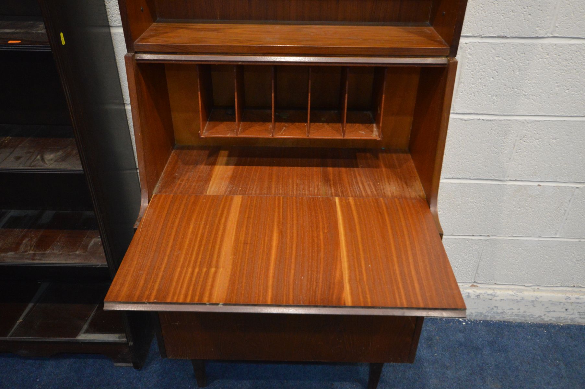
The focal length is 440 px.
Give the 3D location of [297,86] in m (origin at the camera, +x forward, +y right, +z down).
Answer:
(1.38, 0.01, -0.34)

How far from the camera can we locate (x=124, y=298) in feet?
3.26

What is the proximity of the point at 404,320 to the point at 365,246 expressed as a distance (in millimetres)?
295

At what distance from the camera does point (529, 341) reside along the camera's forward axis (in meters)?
1.91

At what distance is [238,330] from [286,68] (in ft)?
2.62

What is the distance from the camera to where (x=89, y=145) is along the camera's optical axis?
1310mm

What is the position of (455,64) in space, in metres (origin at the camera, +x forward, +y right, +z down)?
(1.08, 0.40, -0.32)

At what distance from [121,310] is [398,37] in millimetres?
959

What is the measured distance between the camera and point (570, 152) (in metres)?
1.62

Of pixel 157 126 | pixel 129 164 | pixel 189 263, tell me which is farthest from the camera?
pixel 129 164

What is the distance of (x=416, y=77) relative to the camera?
1.32 metres

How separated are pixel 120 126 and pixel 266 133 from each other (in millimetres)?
594

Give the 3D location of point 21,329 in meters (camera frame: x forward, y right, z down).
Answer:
(1.72, -1.06, 0.53)

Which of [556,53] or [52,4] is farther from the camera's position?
[556,53]

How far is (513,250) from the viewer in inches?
73.7

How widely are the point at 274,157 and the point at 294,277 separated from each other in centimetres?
50

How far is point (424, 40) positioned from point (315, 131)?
1.21 ft

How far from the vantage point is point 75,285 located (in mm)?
1922

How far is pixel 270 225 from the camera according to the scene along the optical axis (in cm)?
116

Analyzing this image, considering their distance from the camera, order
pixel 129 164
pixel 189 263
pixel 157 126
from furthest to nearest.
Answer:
1. pixel 129 164
2. pixel 157 126
3. pixel 189 263

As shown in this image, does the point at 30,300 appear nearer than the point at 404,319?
No

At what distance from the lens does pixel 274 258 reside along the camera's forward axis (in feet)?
3.54
